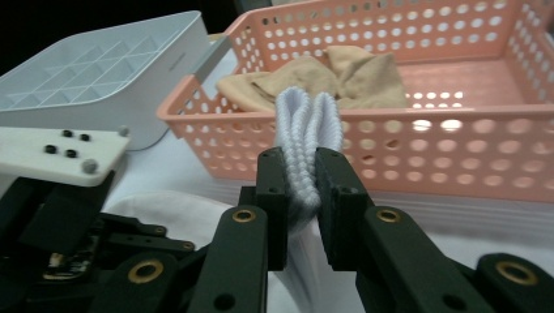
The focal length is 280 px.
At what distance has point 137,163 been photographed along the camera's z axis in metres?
0.325

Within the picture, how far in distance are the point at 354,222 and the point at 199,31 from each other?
412 mm

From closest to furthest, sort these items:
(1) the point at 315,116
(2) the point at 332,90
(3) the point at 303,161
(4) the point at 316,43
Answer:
(3) the point at 303,161 < (1) the point at 315,116 < (2) the point at 332,90 < (4) the point at 316,43

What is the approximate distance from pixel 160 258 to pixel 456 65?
0.347m

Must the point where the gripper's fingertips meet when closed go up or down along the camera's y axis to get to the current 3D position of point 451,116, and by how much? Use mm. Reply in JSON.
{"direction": "up", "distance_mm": 30}

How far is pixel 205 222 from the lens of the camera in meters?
0.242

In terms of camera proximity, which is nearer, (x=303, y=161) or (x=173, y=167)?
(x=303, y=161)

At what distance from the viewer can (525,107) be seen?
5.32 inches

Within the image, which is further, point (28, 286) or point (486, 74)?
point (486, 74)

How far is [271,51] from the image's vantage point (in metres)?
0.371

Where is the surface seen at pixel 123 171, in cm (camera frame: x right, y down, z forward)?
(-17.3, 1.6, 32.1)

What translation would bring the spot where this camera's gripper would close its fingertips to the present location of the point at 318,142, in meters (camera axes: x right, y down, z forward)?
(0.010, -0.015, 0.016)

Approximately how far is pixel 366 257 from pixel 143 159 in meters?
0.312

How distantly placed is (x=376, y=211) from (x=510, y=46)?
0.313 metres

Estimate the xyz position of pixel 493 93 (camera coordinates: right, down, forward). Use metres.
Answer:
(0.201, -0.059, 0.259)

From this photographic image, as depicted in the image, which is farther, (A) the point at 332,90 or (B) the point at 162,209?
(A) the point at 332,90

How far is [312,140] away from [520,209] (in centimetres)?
16.5

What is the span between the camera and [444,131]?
0.159m

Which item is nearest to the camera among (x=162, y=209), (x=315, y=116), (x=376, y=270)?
(x=376, y=270)

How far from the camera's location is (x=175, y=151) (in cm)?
32.4

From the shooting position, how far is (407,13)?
0.296 m

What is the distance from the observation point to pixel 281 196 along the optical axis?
2.99 inches

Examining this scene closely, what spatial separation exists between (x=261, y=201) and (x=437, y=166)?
15.2 centimetres

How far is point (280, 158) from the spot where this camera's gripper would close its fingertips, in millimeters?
18

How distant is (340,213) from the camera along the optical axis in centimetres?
7.5

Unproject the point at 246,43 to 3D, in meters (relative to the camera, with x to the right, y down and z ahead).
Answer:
(-0.035, -0.136, 0.340)

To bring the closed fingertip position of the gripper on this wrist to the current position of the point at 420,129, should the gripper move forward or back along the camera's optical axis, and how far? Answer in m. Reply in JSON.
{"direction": "forward", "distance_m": 0.051}
